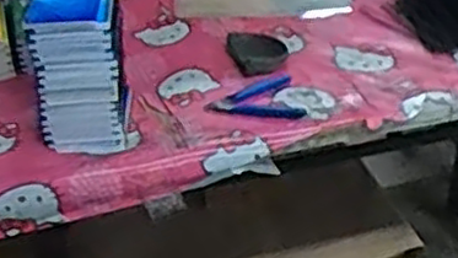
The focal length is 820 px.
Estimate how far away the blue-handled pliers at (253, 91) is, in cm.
108.7
